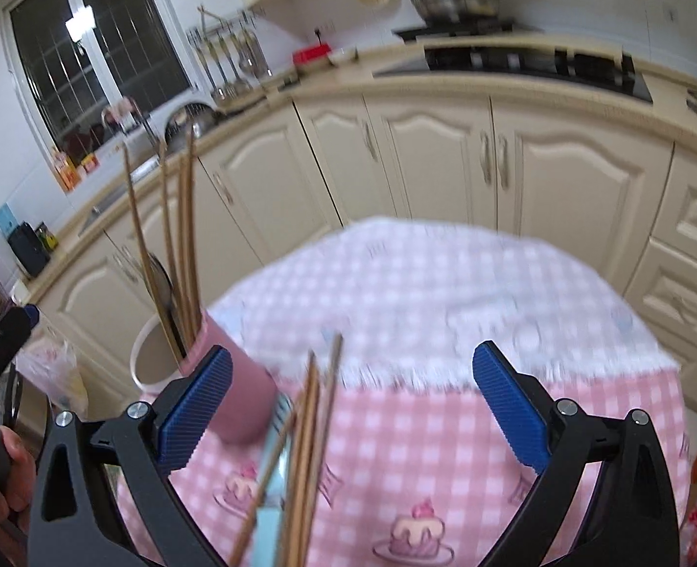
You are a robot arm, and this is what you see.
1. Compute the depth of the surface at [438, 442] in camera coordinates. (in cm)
19.3 centimeters
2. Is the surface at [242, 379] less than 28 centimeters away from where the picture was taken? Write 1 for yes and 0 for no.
1
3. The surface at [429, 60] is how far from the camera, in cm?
69.3 centimeters
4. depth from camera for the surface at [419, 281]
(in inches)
11.7 inches
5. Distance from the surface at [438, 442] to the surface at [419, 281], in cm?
15.8 centimeters
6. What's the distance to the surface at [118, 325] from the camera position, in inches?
36.2 inches
